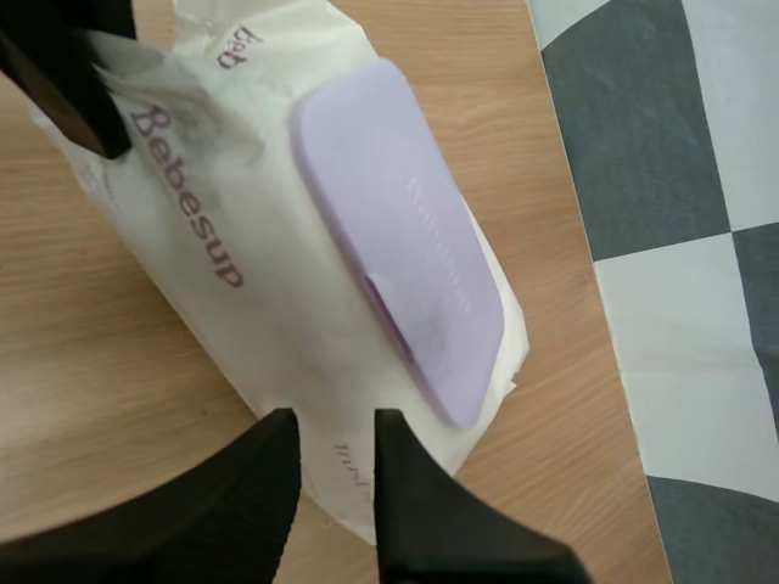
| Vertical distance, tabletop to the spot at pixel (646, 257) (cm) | 3.6 |
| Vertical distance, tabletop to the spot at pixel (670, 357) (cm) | 3.7 |
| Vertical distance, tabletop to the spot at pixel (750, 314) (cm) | 8.7 |
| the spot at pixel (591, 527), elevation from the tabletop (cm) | 0.0 |
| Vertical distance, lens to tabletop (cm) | 21.9 |
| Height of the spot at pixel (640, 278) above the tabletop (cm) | 2.9 |
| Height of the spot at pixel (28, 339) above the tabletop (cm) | 0.0 |
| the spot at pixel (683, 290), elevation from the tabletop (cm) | 5.4 |
